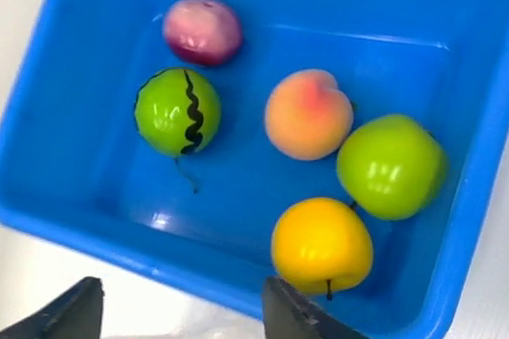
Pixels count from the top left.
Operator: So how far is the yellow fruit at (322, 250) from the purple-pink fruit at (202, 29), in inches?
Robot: 9.3
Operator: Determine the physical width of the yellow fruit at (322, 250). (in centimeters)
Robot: 7.6
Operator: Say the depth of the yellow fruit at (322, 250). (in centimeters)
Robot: 35.0
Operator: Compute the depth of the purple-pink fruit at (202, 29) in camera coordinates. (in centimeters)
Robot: 43.8
